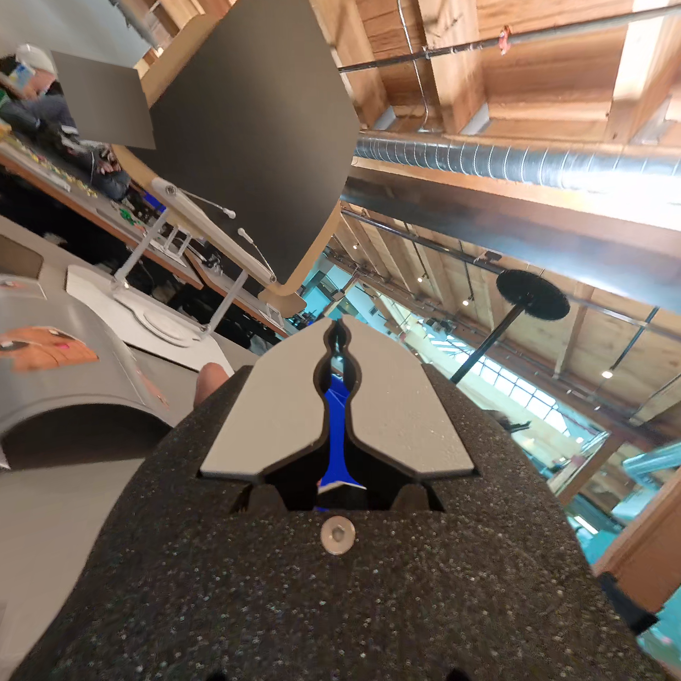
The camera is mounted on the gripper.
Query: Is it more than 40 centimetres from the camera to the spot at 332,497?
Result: no
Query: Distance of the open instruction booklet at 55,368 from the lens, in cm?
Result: 15.3
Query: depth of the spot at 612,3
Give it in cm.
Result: 162.9
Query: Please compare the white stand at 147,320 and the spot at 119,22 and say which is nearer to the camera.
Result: white stand at 147,320
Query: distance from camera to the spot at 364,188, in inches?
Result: 145.0
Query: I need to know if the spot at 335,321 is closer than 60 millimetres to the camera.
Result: no
